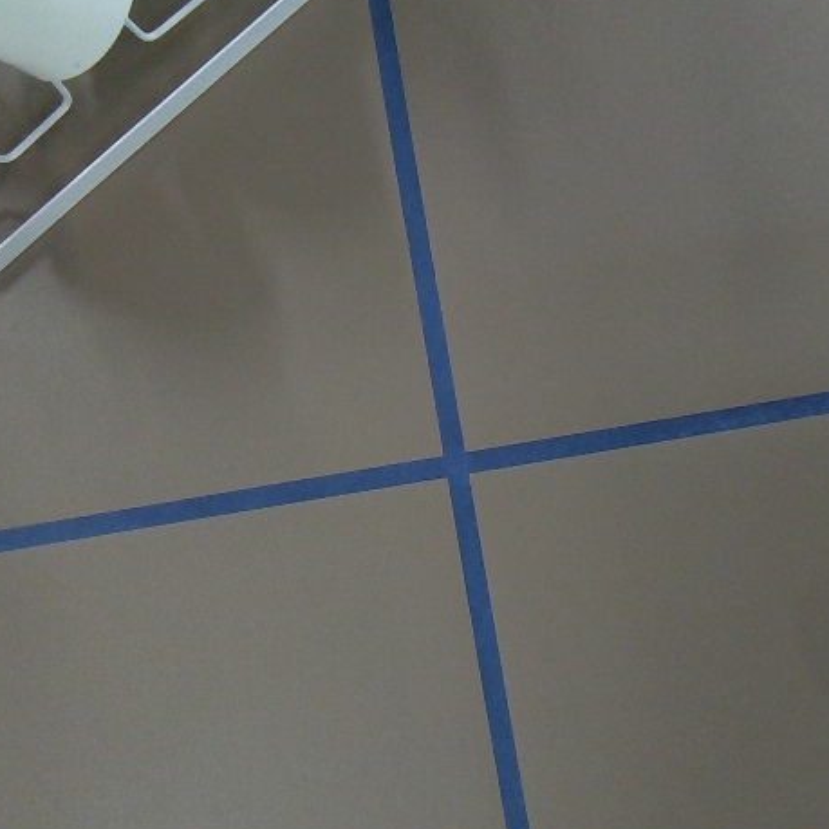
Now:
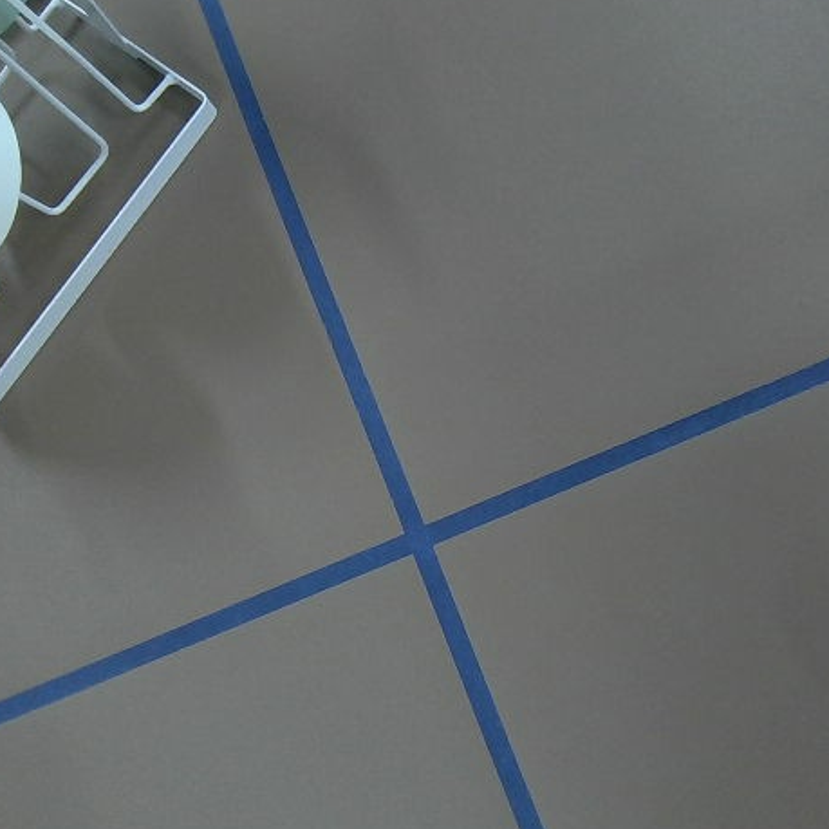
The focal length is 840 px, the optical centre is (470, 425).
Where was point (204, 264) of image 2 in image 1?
[294, 130]
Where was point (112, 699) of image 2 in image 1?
[114, 554]
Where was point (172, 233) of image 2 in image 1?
[267, 89]
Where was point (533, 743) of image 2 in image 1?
[527, 687]
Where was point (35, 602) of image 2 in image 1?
[52, 440]
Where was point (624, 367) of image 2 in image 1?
[703, 338]
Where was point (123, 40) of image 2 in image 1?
out of view
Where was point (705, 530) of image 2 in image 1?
[745, 519]
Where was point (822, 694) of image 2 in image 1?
[819, 703]
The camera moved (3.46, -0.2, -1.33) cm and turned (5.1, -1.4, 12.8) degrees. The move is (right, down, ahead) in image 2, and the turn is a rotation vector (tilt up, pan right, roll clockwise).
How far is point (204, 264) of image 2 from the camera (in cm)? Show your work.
In image 1: (294, 130)
Lens distortion: small
Without the rotation = (294, 130) rotated by (-5.1, 1.4, -12.8) degrees = (268, 255)
Parallax in x = 268 - 204 = 64 px
Pixels from centre = 268 - 470 = -202 px
Depth = (focal length * move right - pixels from centre * move ahead) / parallax = (840 * 3.46 - (-202) * (-1.33)) / 64 = (2906.4 - 268.66) / 64 = 2637.74 / 64 = 41.2 cm
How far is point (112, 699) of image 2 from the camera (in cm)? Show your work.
In image 1: (114, 554)
Lens distortion: small
Without the rotation = (114, 554) rotated by (-5.1, 1.4, -12.8) degrees = (176, 705)
Parallax in x = 176 - 112 = 64 px
Pixels from centre = 176 - 470 = -294 px
Depth = (focal length * move right - pixels from centre * move ahead) / parallax = (840 * 3.46 - (-294) * (-1.33)) / 64 = (2906.4 - 391.02) / 64 = 2515.38 / 64 = 39.3 cm
